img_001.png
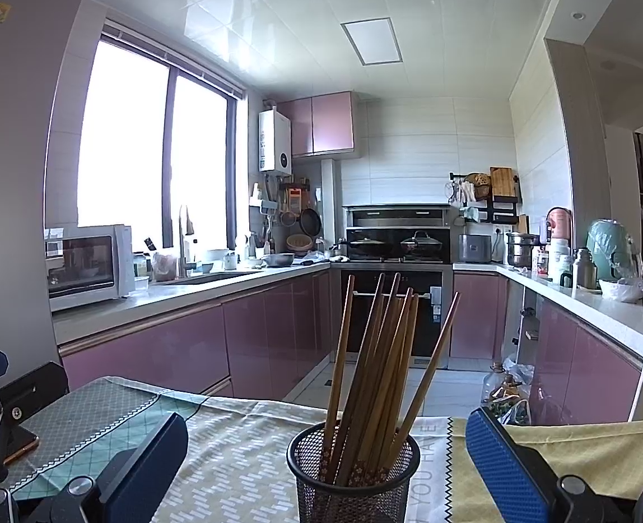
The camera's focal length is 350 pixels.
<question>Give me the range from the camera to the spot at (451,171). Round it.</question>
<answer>2.9 metres from the camera.</answer>
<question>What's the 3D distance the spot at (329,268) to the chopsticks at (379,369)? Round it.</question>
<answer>They're about 2.4 metres apart.</answer>
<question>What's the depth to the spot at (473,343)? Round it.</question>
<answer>2.4 metres.</answer>
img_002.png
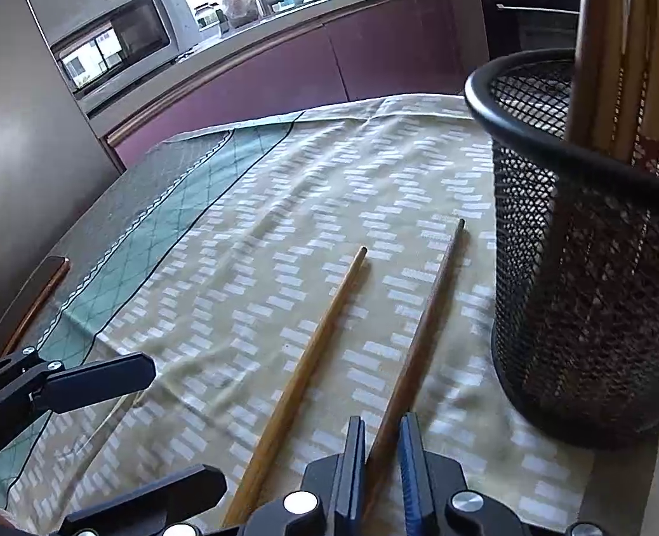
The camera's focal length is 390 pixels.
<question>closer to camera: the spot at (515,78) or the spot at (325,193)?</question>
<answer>The spot at (515,78) is closest.</answer>
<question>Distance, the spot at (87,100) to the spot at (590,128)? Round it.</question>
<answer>Estimated: 1.0 metres.</answer>
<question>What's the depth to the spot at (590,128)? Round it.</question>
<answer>It's 0.1 metres away.</answer>
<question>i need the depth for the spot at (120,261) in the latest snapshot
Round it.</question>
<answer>Approximately 0.3 metres.</answer>
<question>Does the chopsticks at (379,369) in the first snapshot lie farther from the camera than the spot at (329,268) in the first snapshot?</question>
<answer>No</answer>
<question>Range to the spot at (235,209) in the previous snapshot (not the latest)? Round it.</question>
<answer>Looks like 2.7 metres.</answer>
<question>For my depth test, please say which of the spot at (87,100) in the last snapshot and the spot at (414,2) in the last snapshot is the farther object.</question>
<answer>My answer is the spot at (414,2) in the last snapshot.</answer>
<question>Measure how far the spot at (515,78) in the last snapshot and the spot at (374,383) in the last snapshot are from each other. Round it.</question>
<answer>My estimate is 0.1 metres.</answer>
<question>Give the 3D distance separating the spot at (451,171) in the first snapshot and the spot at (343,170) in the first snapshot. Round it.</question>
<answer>Estimated: 1.0 metres.</answer>
